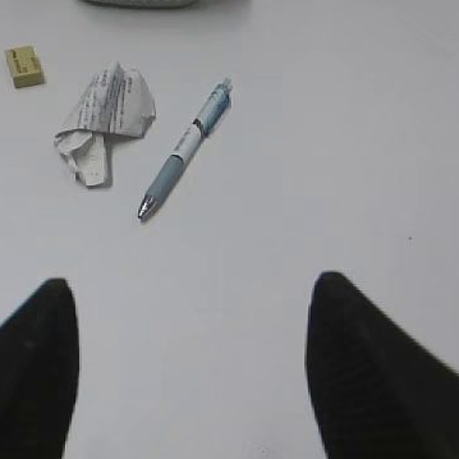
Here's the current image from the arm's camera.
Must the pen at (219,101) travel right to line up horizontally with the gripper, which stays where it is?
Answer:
No.
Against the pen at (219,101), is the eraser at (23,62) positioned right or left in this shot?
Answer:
Left.
